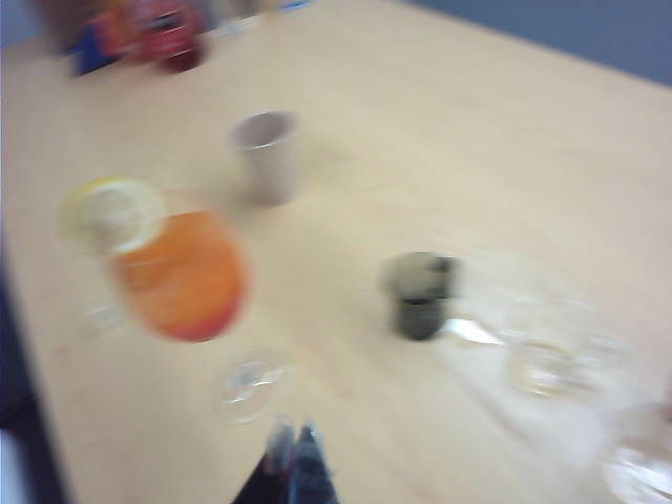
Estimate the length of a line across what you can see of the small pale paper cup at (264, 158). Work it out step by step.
Real size ≈ 10.9 cm
Opposite edges: (262, 112), (266, 203)
Size in the image = √((266 - 262)² + (203 - 112)²) = 91 px
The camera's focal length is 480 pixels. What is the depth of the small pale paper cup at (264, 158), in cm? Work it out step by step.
Depth = focal length · real size / size in the image = 480 · 10.9 / 91 = 57.5 cm
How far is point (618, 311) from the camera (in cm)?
42.2
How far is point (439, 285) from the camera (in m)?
0.42
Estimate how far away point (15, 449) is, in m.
0.44
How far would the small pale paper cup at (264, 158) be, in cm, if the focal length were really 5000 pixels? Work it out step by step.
Depth = focal length · real size / size in the image = 5000 · 10.9 / 91 = 598.9 cm
